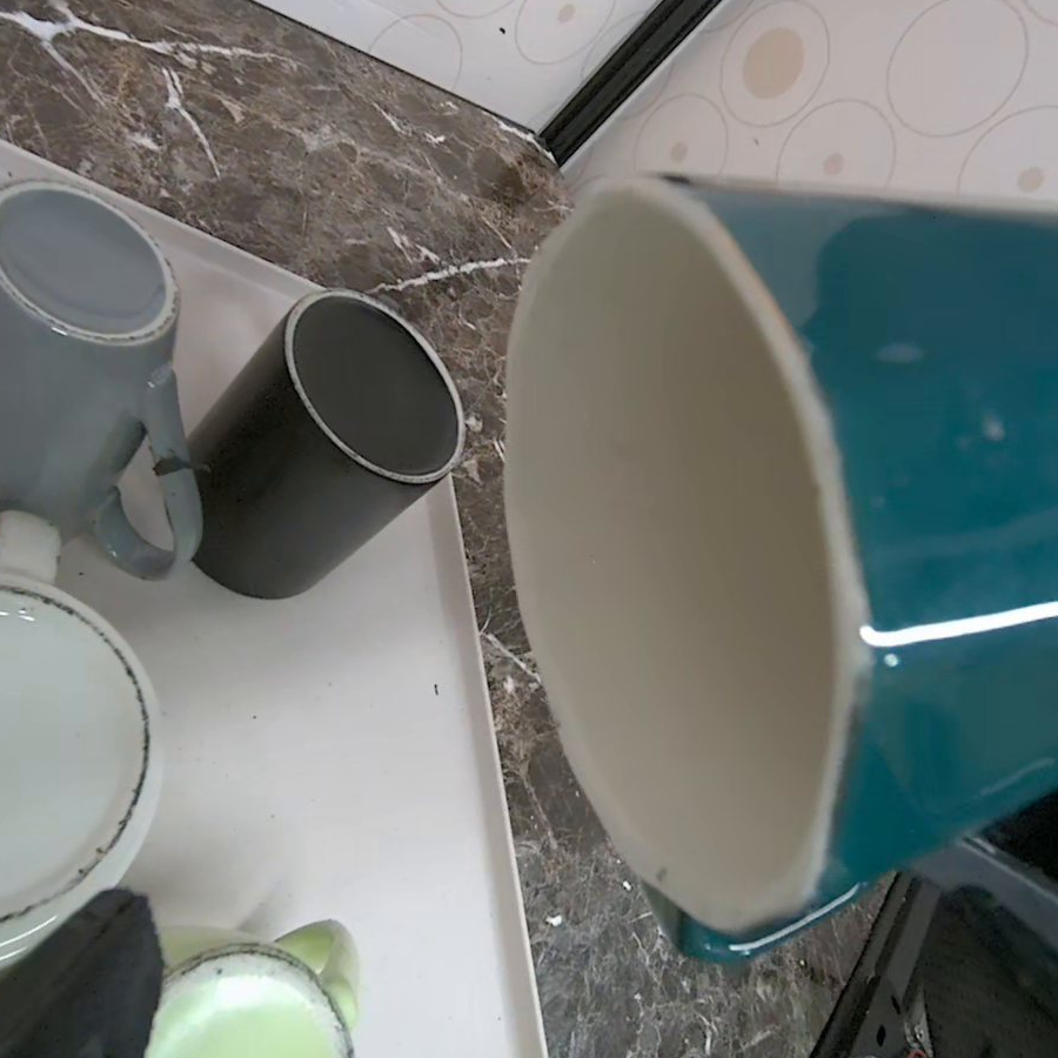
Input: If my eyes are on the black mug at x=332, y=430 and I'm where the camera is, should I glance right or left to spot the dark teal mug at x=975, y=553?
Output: right
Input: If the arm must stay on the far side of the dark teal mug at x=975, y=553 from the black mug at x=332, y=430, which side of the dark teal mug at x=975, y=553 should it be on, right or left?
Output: right
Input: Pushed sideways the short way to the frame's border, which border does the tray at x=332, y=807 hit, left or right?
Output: left
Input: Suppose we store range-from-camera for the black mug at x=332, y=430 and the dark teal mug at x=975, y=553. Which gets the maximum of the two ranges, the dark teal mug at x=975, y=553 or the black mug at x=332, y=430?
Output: the black mug
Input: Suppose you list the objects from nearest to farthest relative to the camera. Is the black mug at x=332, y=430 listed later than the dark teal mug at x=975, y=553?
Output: yes
